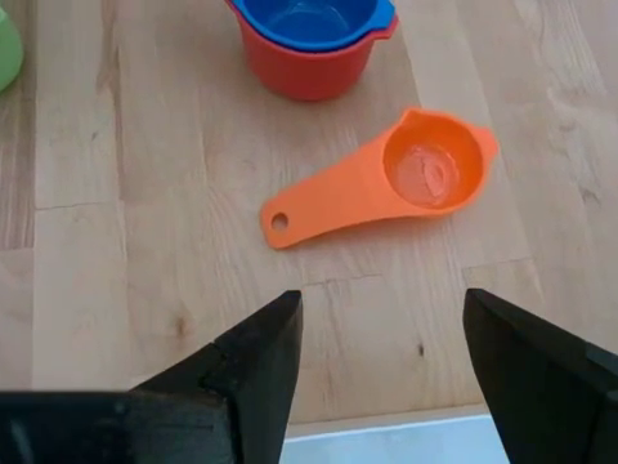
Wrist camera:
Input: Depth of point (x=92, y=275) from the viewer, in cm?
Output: 23.2 cm
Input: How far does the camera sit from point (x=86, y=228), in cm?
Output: 23.9 cm
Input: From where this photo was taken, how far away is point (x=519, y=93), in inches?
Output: 10.8 in
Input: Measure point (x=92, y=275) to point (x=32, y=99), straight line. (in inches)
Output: 4.6 in
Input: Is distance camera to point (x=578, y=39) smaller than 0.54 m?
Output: yes
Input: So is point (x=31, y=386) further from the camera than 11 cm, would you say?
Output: yes
